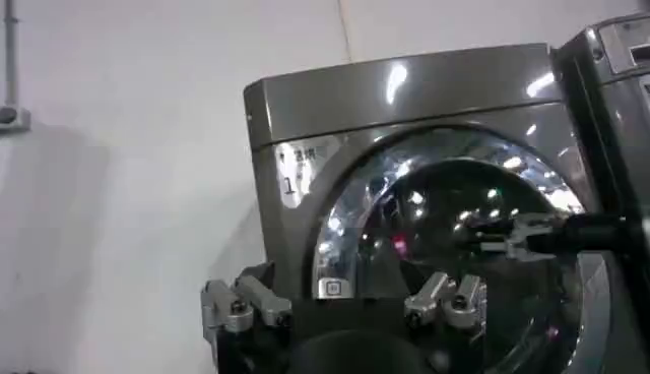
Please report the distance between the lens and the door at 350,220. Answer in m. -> From the viewpoint of this photo, the door at 350,220 is 0.63 meters away.
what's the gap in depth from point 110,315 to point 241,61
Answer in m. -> Measured from the camera, point 241,61 sits behind point 110,315 by 0.26 meters.
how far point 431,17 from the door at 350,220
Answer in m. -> In the real scene, point 431,17 and the door at 350,220 are separated by 1.49 meters, point to point.
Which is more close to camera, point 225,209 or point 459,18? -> In this photo, of point 225,209 and point 459,18, the one closer to the camera is point 225,209.
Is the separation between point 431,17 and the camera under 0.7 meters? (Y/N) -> N
